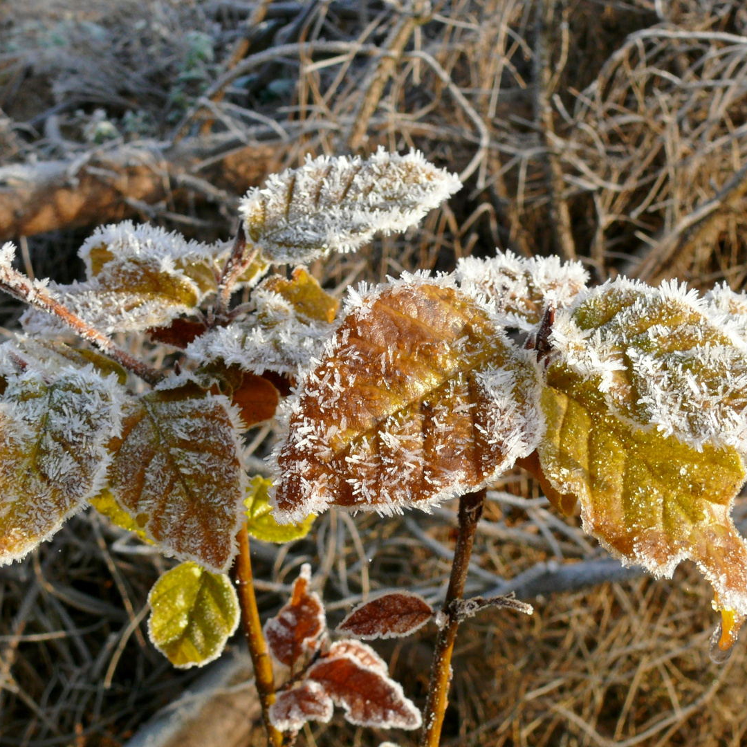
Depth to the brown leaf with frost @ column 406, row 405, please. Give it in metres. approx. 0.228 metres
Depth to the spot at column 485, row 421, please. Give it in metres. approx. 0.225 metres
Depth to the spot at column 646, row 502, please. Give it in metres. approx. 0.229 metres
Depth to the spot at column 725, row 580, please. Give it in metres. approx. 0.223 metres
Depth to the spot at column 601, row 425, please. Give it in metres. approx. 0.235 metres
